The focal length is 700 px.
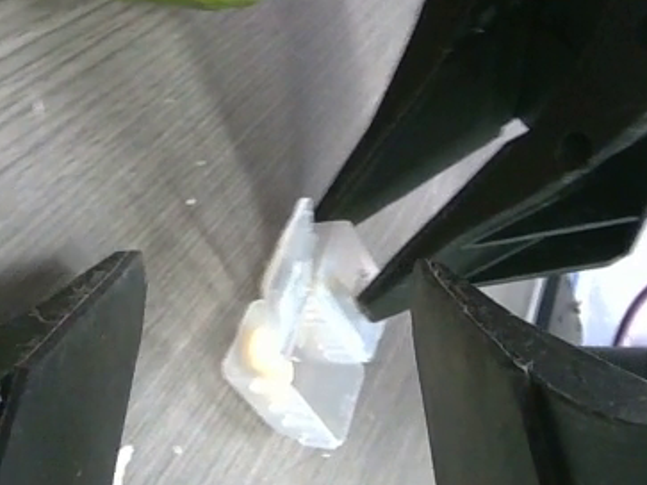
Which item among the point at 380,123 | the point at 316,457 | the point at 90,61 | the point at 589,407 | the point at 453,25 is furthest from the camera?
the point at 316,457

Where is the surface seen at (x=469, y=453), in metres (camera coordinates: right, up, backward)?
(0.020, -0.029, -0.099)

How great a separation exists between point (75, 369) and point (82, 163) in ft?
0.228

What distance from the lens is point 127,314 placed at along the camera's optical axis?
0.124 meters

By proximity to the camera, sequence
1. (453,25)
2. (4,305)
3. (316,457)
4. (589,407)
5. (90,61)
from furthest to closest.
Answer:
(316,457), (453,25), (90,61), (4,305), (589,407)

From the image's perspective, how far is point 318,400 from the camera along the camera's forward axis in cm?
20.2

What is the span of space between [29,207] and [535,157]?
0.375ft

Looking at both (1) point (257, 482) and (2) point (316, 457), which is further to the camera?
(2) point (316, 457)

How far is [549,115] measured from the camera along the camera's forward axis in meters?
0.161

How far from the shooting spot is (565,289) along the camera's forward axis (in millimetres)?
512

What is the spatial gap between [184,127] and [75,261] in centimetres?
5.1

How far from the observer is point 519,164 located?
0.557ft

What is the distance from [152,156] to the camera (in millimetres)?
172

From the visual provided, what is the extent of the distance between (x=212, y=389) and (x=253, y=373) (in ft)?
0.039

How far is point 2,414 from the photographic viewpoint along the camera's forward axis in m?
0.067

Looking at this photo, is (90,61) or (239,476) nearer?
(90,61)

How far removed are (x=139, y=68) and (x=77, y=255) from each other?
50 mm

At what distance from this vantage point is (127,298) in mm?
125

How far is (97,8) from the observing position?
15.8cm

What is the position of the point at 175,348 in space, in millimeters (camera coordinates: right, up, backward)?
(-37, -26, -176)

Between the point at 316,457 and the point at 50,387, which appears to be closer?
the point at 50,387

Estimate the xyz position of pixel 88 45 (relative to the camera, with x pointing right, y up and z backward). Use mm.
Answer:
(-54, 45, -156)

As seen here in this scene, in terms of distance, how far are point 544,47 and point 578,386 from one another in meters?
0.134
